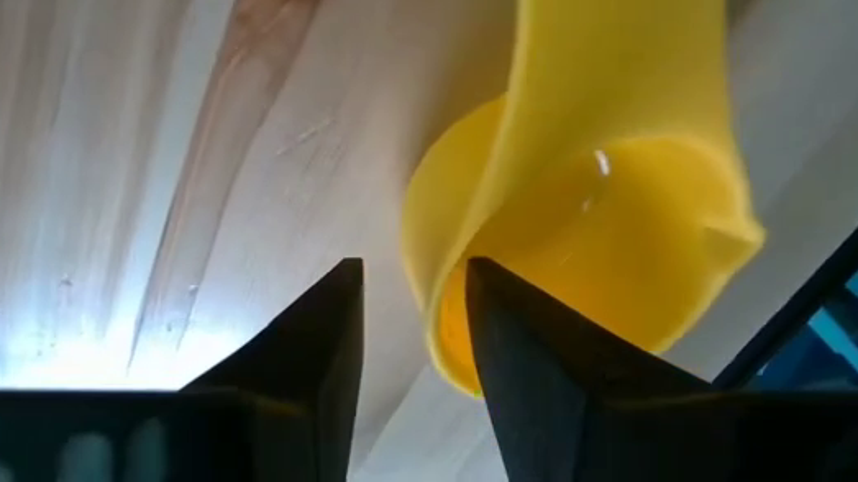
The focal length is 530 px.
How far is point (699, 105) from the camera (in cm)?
11.8
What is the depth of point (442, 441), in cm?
19.8
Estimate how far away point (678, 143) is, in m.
0.121
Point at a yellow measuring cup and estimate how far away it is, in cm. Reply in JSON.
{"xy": [583, 238], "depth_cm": 14.1}
